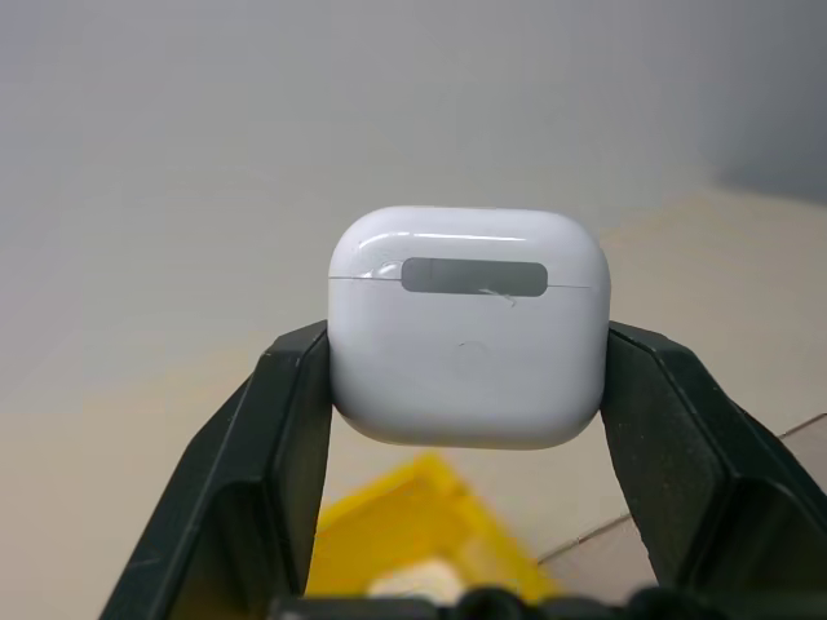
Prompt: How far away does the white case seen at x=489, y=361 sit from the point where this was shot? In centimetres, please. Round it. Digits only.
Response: 9

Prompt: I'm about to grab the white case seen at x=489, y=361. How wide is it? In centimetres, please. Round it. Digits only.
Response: 5

